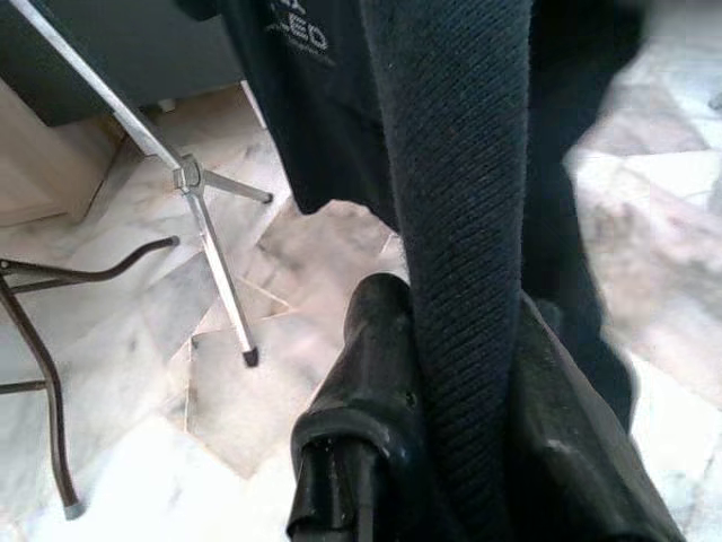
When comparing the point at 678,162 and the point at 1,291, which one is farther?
the point at 678,162

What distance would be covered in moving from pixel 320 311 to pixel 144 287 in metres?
0.477

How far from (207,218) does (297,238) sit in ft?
0.908

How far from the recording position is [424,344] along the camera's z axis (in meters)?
0.062

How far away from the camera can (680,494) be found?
0.632 metres

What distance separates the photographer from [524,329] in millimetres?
66

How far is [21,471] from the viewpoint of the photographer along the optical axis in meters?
0.892

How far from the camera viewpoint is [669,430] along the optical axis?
67.6cm

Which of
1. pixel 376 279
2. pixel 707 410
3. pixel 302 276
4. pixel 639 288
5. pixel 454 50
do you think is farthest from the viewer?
pixel 302 276

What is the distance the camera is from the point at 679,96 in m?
1.055

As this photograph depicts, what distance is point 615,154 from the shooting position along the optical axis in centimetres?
99.8

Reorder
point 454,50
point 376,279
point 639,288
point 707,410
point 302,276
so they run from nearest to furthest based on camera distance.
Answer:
point 454,50 < point 376,279 < point 707,410 < point 639,288 < point 302,276

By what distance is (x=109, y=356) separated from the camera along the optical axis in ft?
3.310

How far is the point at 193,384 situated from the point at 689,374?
0.879m

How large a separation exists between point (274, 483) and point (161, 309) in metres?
0.502

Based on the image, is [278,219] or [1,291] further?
[278,219]

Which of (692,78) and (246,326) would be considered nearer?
(246,326)

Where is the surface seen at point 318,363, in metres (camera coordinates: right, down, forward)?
(-0.080, 0.186, 0.870)

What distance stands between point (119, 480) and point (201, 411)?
18.3 centimetres

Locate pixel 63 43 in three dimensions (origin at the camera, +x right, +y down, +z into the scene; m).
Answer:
(-0.382, -0.286, 0.586)

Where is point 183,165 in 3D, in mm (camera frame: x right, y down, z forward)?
(-309, -174, 793)

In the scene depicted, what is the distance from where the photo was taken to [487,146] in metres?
0.059

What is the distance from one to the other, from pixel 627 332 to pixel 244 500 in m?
0.708
